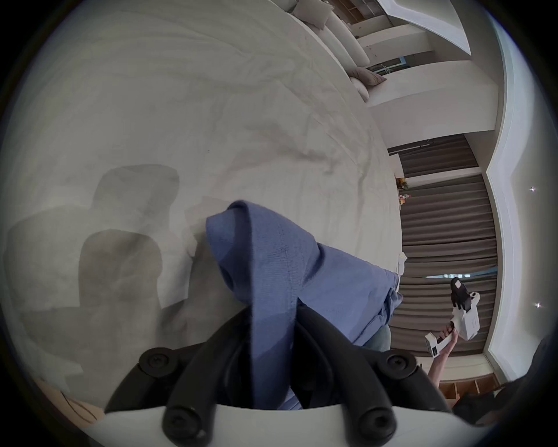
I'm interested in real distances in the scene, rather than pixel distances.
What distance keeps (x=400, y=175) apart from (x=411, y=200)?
4.540ft

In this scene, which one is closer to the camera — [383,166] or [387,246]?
[387,246]

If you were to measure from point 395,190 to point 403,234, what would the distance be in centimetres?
236.7

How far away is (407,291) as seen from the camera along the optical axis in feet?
7.161

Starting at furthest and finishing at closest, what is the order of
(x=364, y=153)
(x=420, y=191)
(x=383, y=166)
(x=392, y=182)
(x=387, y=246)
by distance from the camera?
(x=420, y=191), (x=392, y=182), (x=383, y=166), (x=387, y=246), (x=364, y=153)

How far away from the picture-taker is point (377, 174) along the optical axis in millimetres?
444

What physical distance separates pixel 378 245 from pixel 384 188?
27.8 centimetres

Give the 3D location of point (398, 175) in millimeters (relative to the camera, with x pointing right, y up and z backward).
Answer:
(1515, 621, -1690)

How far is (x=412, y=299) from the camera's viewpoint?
6.767 ft

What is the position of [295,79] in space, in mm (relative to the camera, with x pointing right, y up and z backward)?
(22, 196, -166)

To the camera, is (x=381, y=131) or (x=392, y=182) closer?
(x=392, y=182)

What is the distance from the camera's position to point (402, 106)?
3.891 feet

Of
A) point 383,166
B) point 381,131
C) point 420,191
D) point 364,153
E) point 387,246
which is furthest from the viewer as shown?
point 420,191

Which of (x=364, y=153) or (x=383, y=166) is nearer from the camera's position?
(x=364, y=153)

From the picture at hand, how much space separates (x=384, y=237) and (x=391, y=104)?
6.021 ft

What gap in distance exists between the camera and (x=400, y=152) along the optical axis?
2823mm

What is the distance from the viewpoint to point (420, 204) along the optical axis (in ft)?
7.866

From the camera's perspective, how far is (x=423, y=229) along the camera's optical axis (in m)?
2.251

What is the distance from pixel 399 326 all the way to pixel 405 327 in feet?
0.399

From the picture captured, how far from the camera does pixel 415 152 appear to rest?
2.556 m

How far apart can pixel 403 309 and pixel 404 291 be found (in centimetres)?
32.8

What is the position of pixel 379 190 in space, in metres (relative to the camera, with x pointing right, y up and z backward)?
(0.295, 0.099, -0.425)

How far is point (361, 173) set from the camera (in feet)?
0.992
